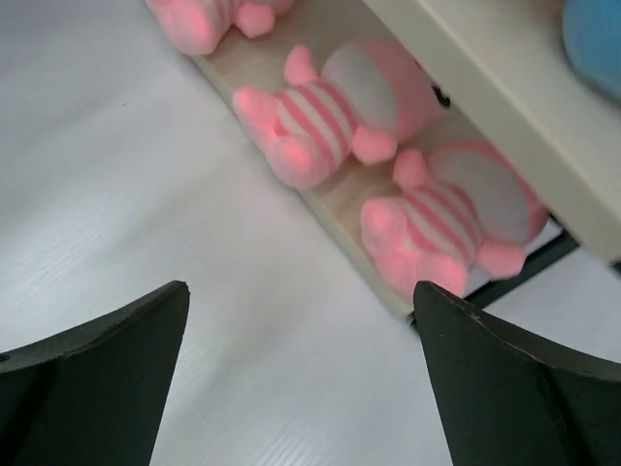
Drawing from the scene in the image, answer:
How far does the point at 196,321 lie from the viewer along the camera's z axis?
0.323 metres

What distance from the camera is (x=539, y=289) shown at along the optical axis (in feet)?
1.349

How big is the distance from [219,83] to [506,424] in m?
0.377

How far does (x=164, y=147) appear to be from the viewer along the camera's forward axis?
370 mm

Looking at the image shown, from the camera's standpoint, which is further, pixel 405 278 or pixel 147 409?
pixel 405 278

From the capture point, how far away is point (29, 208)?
325 millimetres

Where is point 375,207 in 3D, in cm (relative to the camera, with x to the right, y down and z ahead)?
(5.0, -2.2, 29.5)

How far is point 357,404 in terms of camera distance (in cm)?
32.9

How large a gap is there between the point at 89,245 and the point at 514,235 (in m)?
0.351

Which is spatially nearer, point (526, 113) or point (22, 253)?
point (526, 113)

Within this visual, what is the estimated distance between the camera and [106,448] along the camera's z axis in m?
0.088

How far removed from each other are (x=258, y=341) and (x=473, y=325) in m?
0.256

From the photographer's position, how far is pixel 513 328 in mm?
96

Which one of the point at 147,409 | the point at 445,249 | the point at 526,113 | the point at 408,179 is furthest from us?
the point at 408,179

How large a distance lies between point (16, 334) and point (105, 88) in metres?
0.241

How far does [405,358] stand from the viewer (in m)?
0.352

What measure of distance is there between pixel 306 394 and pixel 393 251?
0.143 meters

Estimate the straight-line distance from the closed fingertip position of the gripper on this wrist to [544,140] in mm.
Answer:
116

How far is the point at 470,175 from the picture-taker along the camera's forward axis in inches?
11.92

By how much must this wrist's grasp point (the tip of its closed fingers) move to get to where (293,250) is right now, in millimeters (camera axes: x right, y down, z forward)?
(-12, -6, 213)

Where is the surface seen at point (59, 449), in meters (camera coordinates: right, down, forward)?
(-0.048, 0.041, 0.072)

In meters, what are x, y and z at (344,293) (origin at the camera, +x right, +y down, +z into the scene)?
(0.033, 0.054, 0.359)

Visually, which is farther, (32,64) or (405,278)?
(32,64)

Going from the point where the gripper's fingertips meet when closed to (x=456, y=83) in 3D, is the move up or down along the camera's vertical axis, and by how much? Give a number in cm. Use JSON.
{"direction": "up", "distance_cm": 8.8}

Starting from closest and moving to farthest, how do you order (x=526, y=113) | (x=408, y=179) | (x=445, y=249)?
(x=526, y=113) < (x=445, y=249) < (x=408, y=179)

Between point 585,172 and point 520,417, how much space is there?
118 millimetres

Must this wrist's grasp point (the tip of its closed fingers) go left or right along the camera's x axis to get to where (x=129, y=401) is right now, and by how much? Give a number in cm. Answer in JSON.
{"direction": "left", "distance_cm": 4.4}
